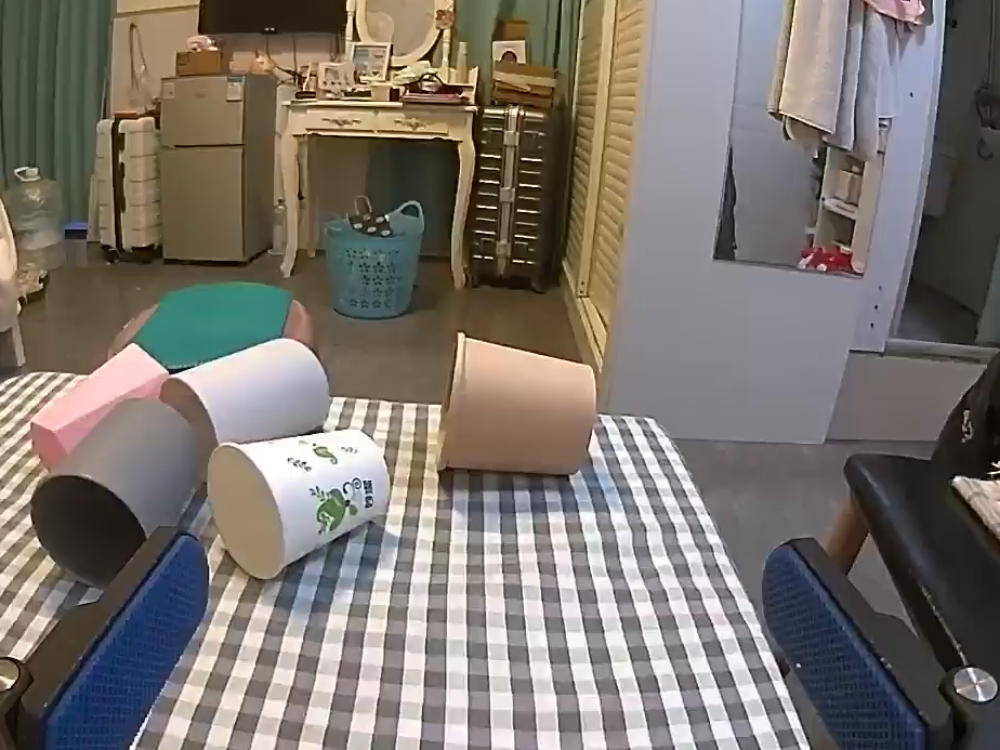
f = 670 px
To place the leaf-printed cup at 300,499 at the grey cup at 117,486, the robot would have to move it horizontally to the left in the image.
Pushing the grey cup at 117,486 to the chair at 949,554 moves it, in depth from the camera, farther
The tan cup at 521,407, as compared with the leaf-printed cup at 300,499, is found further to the right in the image.
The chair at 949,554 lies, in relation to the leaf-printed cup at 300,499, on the right side of it in the image.
